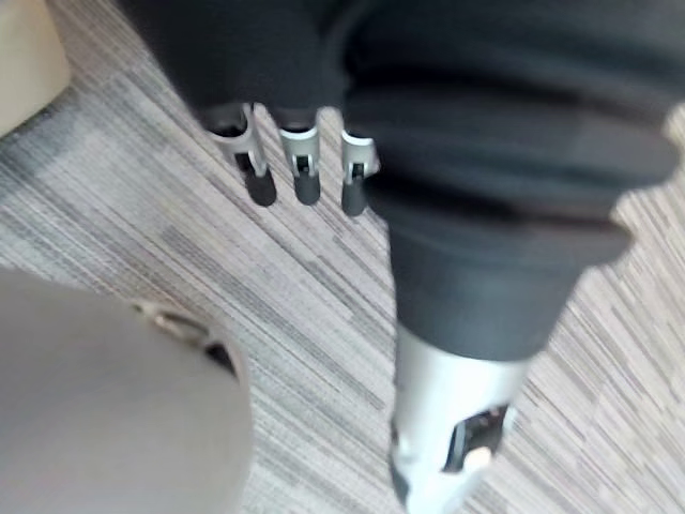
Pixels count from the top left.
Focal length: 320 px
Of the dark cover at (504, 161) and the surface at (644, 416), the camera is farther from the surface at (644, 416).
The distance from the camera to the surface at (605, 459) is 92 centimeters.
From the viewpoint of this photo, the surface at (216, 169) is 52 centimeters away.
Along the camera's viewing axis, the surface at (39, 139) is 43 centimeters out.
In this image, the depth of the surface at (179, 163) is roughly 50 centimeters.
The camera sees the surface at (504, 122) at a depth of 7 centimeters.
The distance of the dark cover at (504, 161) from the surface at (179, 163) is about 54 centimeters.
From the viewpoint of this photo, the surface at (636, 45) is 8 centimeters away.
